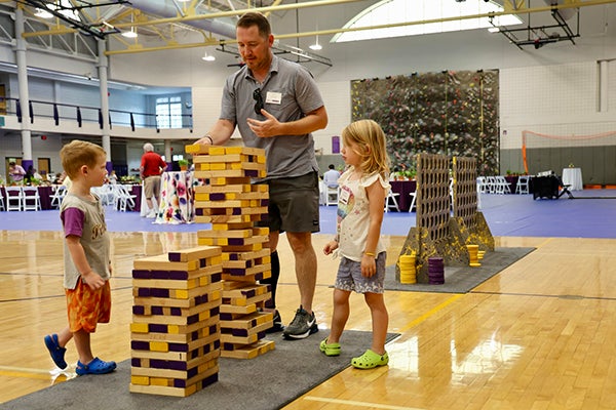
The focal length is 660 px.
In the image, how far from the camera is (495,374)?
283cm

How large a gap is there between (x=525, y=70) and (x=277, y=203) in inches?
894

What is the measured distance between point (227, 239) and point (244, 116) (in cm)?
77

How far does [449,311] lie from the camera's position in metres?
4.20

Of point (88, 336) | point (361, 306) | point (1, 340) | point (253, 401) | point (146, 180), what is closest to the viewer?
point (253, 401)

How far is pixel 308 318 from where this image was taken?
3590mm

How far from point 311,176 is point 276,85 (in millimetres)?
525

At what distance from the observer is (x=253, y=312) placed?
127 inches

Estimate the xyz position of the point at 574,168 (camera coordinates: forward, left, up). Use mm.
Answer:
(23062, -9366, 1281)

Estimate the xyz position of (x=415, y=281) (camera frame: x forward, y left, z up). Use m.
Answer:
(5.31, -0.87, -0.62)

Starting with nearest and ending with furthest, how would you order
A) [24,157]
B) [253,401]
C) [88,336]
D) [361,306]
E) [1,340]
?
[253,401] → [88,336] → [1,340] → [361,306] → [24,157]

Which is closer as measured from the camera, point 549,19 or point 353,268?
point 353,268

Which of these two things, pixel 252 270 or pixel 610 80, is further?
pixel 610 80

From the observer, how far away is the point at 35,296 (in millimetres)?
5031

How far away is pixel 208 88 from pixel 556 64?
47.3 ft

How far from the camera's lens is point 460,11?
23688mm

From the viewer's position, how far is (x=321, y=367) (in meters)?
2.97

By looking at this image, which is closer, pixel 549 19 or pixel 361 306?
pixel 361 306

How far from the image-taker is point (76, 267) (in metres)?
2.82

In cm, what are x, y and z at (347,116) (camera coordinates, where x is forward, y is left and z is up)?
(2694, -162, 365)

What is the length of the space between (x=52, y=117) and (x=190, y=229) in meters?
16.7

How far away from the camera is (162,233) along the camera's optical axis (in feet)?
35.0

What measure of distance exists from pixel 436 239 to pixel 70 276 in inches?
148
